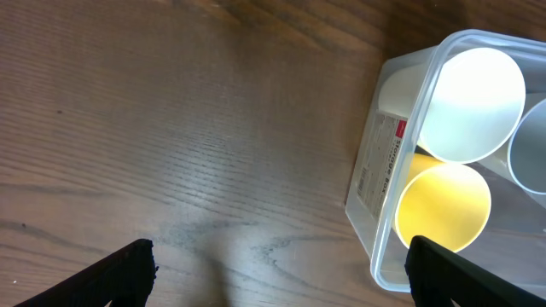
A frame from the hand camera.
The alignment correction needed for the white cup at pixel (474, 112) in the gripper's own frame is 14cm right and 1cm up.
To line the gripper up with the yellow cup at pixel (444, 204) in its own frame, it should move 15cm right and 7cm down.
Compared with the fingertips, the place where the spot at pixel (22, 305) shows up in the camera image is lower.
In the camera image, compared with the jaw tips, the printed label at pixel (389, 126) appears higher.
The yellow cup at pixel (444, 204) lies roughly 21cm from the fingertips.
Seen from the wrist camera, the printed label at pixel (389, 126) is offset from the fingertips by 9cm right.
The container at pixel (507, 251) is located 38cm from the end effector's fingertips.
